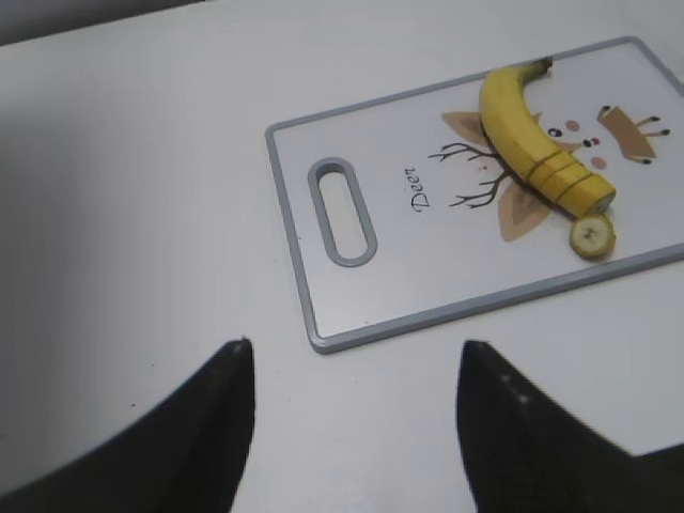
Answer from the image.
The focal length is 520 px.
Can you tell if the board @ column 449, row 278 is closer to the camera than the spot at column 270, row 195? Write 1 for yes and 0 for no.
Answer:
1
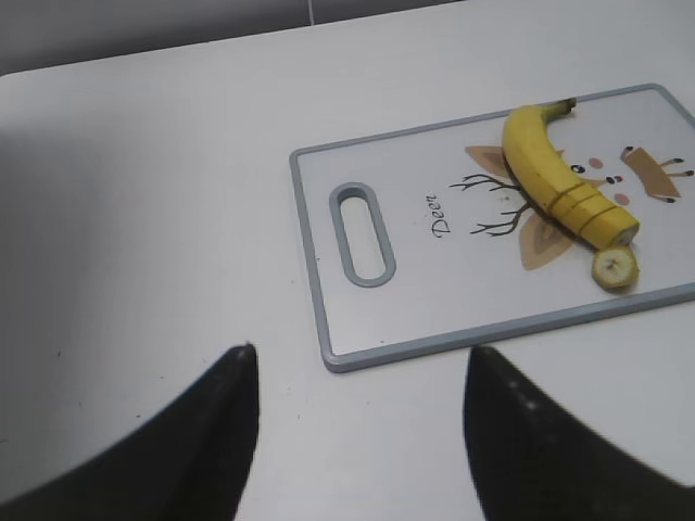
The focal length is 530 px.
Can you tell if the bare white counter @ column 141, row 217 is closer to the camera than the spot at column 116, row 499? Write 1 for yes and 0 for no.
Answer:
0
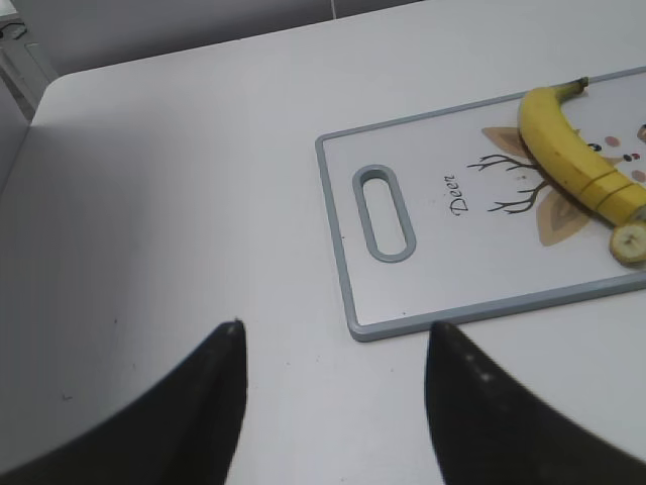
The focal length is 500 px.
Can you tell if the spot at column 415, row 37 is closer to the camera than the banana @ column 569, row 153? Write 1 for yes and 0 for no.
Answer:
0
